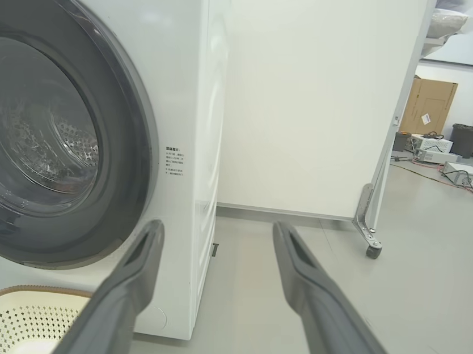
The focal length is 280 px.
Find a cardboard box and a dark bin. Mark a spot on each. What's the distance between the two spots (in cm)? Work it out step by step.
Cardboard box: pixel (427, 106), depth ≈ 230.8 cm
Dark bin: pixel (466, 140), depth ≈ 230.2 cm
Gap in the image plane ≈ 44.4 cm
Depth gap = 230.8 - 230.2 = 0.6 cm
Total distance = sqrt(gap in the image plane^2 + depth gap^2) = sqrt(44.4^2 + 0.6^2) = 44.4 cm
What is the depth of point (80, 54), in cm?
32.8
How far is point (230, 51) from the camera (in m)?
0.85
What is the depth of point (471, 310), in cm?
74.1
